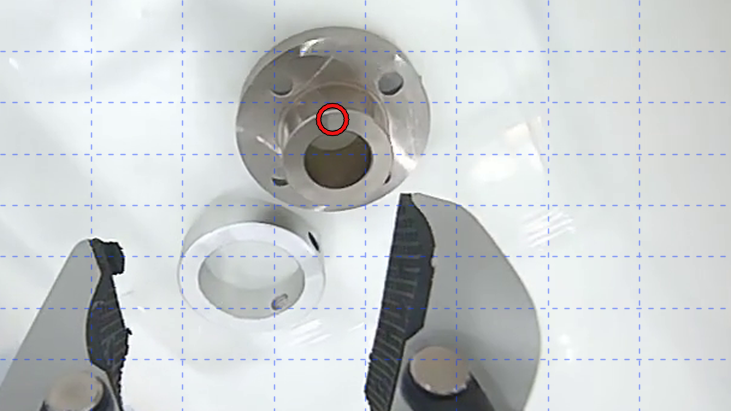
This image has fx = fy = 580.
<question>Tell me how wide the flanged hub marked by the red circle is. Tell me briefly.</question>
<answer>Probably around 5.5 cm.</answer>
